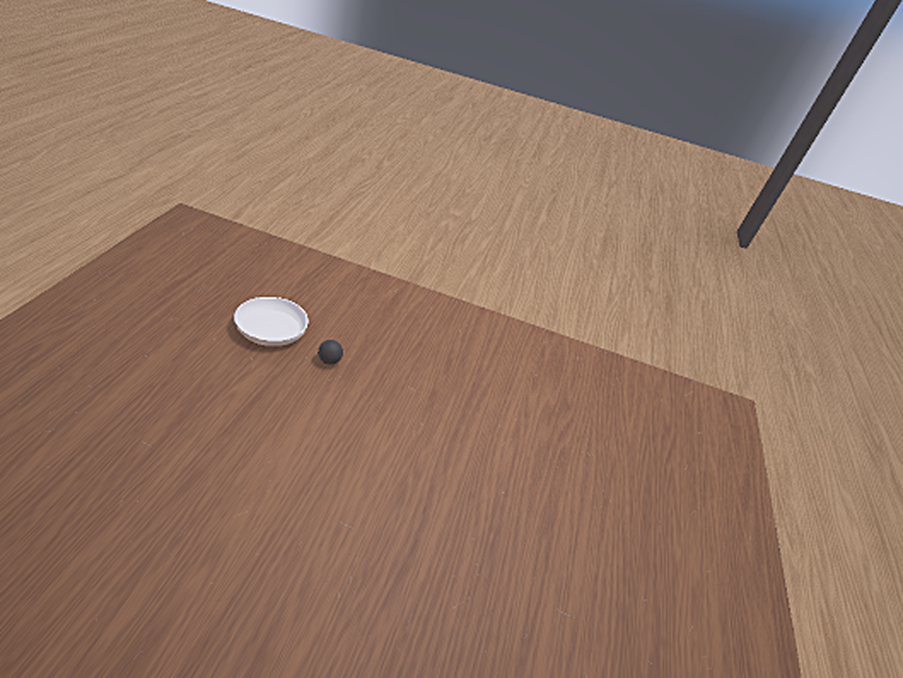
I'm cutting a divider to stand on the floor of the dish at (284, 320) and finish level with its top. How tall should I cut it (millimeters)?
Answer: 19
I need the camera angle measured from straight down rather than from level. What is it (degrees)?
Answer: 54
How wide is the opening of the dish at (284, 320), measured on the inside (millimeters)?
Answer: 113
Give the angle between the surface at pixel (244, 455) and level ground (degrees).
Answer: 0
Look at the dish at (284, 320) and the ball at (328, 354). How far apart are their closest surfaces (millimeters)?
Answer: 39
